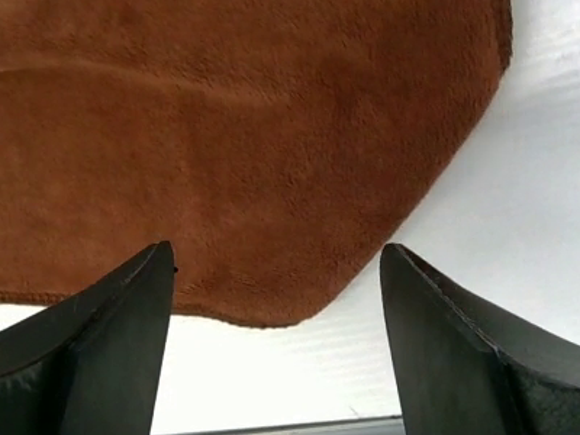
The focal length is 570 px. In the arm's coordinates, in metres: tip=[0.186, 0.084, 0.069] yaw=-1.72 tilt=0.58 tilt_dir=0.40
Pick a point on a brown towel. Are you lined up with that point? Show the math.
Brown towel: at (93, 45)
Going straight down, the gripper lands at: (328, 183)
Offset right in the picture ≈ -0.082 m
Offset up in the picture ≈ 0.044 m
Picture right, in the arm's axes = (cos(yaw), sin(yaw)) = (cos(-1.72), sin(-1.72)) = (-0.149, -0.989)
Picture up, in the arm's axes = (-sin(yaw), cos(yaw)) = (0.989, -0.149)
Move = offset right * picture right + offset up * picture up = -0.082 * (-0.149, -0.989) + 0.044 * (0.989, -0.149) = (0.056, 0.075) m
Target = tip + move = (0.186, 0.084) + (0.056, 0.075) = (0.242, 0.159) m
Distance to move = sqrt(0.056^2 + 0.075^2) = 0.094 m
Lined up (within 0.02 m)? 0.094 >= 0.02, so no
